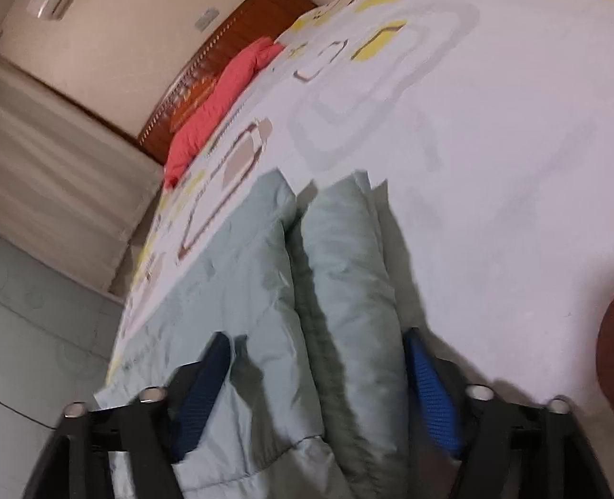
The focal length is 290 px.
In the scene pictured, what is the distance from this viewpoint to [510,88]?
11.4cm

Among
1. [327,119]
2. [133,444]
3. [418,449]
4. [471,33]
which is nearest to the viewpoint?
[133,444]

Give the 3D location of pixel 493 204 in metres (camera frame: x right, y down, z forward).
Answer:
(0.076, -0.019, 0.101)

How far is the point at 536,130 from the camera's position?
0.093m

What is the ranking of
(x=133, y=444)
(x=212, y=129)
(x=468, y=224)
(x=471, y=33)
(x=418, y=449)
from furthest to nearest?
(x=212, y=129)
(x=471, y=33)
(x=468, y=224)
(x=418, y=449)
(x=133, y=444)

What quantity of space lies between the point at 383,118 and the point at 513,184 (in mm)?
121

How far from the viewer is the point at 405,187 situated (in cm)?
14.5

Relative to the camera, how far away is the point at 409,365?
0.095 m

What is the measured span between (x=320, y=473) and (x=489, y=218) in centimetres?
11.2

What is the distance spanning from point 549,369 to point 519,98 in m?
0.129

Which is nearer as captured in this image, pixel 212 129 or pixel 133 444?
pixel 133 444

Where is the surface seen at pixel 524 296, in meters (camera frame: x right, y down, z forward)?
(0.072, 0.015, 0.077)

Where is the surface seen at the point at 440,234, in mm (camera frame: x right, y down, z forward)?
(57, -7, 116)

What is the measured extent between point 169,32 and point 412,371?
1.995m

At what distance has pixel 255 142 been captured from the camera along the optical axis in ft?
1.441

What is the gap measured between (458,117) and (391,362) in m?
0.133

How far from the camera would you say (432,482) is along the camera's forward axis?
0.217 ft

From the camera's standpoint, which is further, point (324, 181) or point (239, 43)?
point (239, 43)

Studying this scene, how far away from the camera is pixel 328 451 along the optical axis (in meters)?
0.078

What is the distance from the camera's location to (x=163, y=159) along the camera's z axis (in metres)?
1.659

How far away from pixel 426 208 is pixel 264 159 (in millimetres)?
271

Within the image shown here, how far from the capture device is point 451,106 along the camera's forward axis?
0.143m
